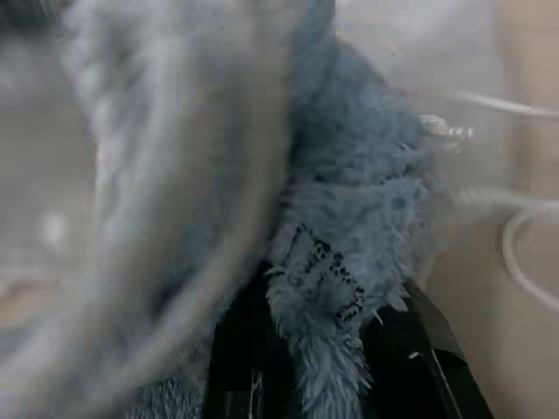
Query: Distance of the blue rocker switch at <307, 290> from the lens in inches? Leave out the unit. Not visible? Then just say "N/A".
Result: N/A
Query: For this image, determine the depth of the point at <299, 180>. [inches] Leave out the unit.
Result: 2.8
